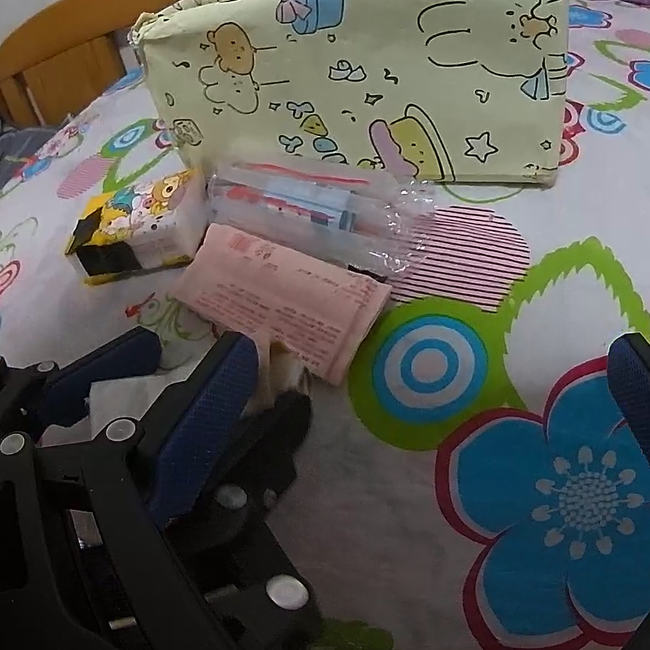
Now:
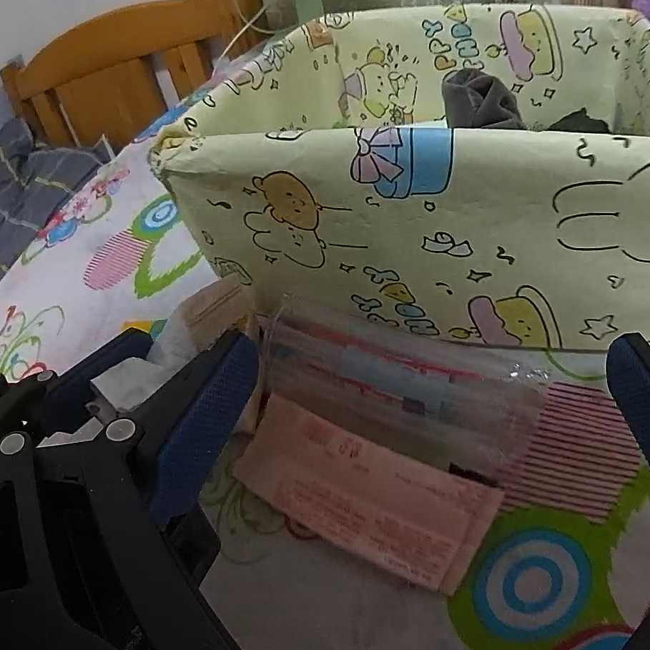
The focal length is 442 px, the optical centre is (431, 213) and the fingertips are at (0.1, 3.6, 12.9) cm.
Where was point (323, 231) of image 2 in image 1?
[257, 72]
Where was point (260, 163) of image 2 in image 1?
[213, 19]
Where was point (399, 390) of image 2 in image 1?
[308, 204]
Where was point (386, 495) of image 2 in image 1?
[288, 288]
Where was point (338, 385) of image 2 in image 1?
[262, 206]
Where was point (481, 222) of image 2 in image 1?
[369, 47]
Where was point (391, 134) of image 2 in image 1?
out of view
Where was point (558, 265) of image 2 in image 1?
[434, 83]
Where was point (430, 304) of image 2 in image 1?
[339, 134]
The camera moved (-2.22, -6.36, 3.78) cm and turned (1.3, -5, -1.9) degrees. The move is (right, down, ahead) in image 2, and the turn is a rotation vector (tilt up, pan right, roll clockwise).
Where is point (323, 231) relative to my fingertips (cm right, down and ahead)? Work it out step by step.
Same point in image 1: (257, 72)
Lens distortion: too large to triangulate
Depth by eye: about 13.9 cm
Right of the camera = (x - centre x) * depth / focal length = (323 - 431) * 13.9 / 442 = -3.4 cm
Down from the camera = (y - centre y) * depth / focal length = (231 - 213) * 13.9 / 442 = 0.6 cm
Offset = (right, down, depth) - fingertips = (-3.4, 0.6, 13.9) - (0.1, 3.6, 12.9) = (-3.5, -3.0, 1.0) cm
Is that point where the fingertips would close? no
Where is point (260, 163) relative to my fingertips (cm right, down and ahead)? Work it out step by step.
Same point in image 1: (213, 19)
Lens distortion: too large to triangulate
Depth by eye: about 12.4 cm
Right of the camera: about -5.1 cm
Down from the camera: about -1.5 cm
Offset = (right, down, depth) - fingertips = (-5.1, -1.5, 12.4) - (0.1, 3.6, 12.9) = (-5.2, -5.1, -0.5) cm
Is that point where the fingertips would close? no
